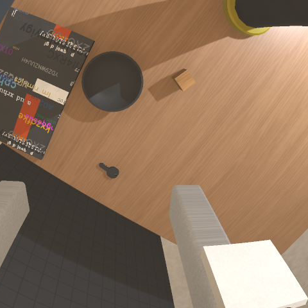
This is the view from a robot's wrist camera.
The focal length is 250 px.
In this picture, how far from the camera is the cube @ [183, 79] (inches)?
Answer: 14.5in
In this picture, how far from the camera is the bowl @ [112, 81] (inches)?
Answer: 14.7in
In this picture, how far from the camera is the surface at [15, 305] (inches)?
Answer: 17.3in
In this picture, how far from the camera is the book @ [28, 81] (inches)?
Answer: 13.5in
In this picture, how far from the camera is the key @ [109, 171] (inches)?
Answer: 17.0in
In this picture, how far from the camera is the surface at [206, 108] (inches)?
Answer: 16.4in
